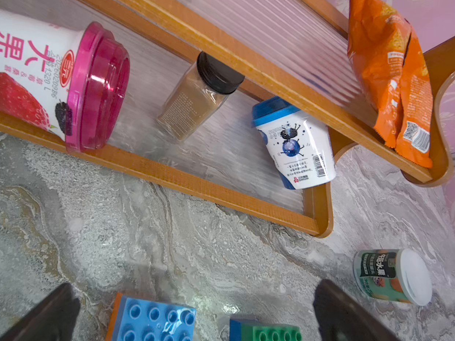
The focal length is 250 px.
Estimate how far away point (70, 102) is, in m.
0.17
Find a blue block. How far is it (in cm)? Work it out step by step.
Position in the image: (154, 326)
Opposite edges: (116, 322), (192, 335)
Apparent size = sqrt((192 - 116)^2 + (335 - 322)^2) = 77 px
Real size: about 6.5 cm
Depth = focal length * real size / apparent size = 250 * 6.5 / 77 = 21.1 cm
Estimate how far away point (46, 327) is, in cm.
7.7
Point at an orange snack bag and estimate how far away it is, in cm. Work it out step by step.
Position in the image: (378, 29)
Opposite edges: (350, 61), (402, 63)
Apparent size = sqrt((402 - 350)^2 + (63 - 61)^2) = 52 px
Real size: about 4.6 cm
Depth = focal length * real size / apparent size = 250 * 4.6 / 52 = 22.1 cm
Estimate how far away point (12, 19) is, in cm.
16.6
